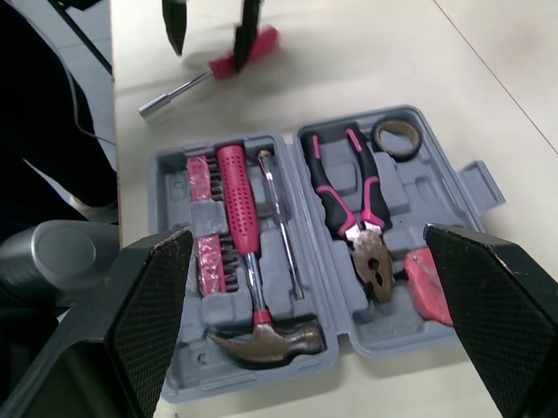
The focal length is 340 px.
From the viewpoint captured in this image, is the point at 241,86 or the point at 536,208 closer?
the point at 536,208

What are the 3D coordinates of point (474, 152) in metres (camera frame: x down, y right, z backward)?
(-0.050, 0.168, -0.299)

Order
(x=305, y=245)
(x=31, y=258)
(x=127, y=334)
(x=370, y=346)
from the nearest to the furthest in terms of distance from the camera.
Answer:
(x=127, y=334) < (x=370, y=346) < (x=305, y=245) < (x=31, y=258)

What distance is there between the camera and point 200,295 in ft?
0.800

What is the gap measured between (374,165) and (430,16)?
0.242m

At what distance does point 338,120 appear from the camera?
0.303m

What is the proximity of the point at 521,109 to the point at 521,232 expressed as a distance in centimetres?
13.6

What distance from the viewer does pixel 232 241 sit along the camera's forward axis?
265mm

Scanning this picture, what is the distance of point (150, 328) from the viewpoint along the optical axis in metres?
0.069

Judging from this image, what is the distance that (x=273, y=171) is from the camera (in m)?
0.288

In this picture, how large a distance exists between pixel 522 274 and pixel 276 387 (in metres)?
0.188

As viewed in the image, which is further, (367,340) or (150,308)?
(367,340)

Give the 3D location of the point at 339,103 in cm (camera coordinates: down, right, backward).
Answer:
(-10.4, 5.5, -33.3)

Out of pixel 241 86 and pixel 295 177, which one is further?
pixel 241 86

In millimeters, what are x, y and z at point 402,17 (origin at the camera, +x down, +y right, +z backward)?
(-224, 138, -396)

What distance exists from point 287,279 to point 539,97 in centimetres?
30.5

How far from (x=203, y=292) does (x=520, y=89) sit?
1.164 ft

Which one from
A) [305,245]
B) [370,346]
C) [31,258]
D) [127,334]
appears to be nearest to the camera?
[127,334]

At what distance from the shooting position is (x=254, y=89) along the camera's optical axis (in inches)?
13.62

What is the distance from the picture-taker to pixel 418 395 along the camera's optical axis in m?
0.212

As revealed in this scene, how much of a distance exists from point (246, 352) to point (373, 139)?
0.203m

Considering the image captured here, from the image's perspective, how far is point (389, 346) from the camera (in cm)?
21.5

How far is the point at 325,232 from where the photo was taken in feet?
0.851
